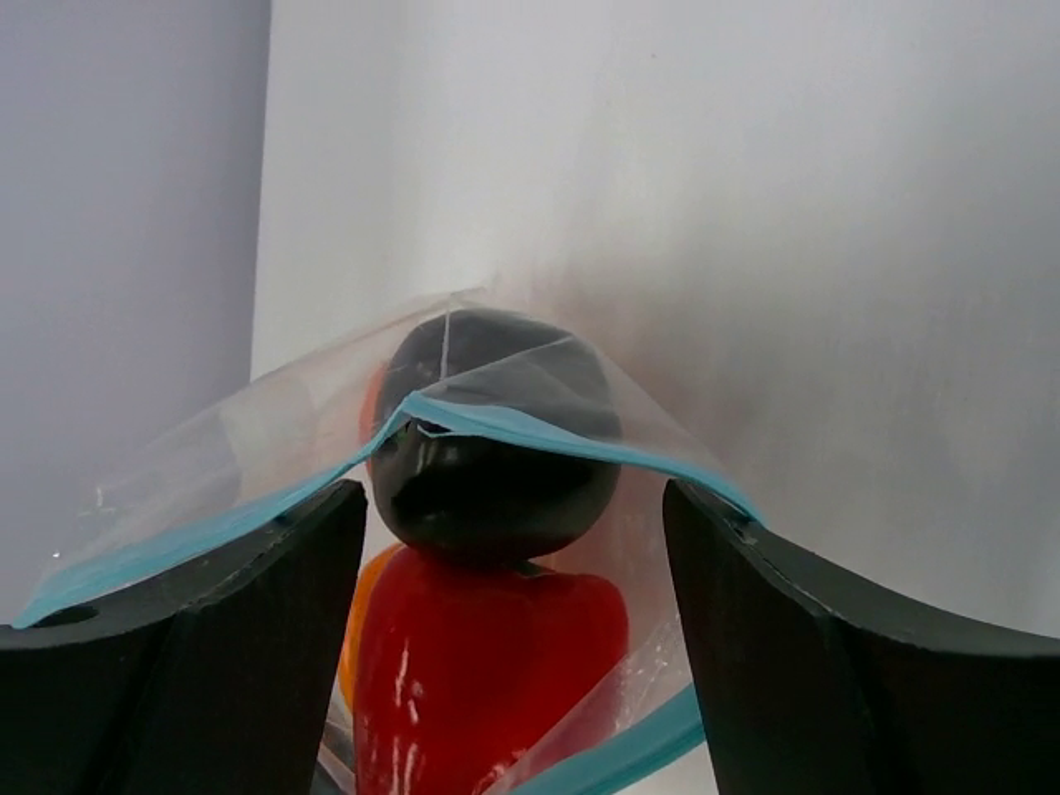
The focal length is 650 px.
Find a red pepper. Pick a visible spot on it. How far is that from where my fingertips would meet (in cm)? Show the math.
Where the fingertips would meet: pixel (513, 491), depth: about 14.9 cm
Red pepper: pixel (476, 661), depth: about 15.2 cm
Forward = object depth - fingertip depth = 15.2 - 14.9 = 0.3 cm
Right of the fingertips: about -0.9 cm
Down from the fingertips: about 4.1 cm
Total distance = sqrt(forward^2 + right^2 + down^2) = sqrt(0.3^2 + (-0.9)^2 + 4.1^2) = 4.2 cm
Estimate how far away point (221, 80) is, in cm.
61.9
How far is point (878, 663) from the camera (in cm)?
6.1
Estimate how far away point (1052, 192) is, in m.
0.139
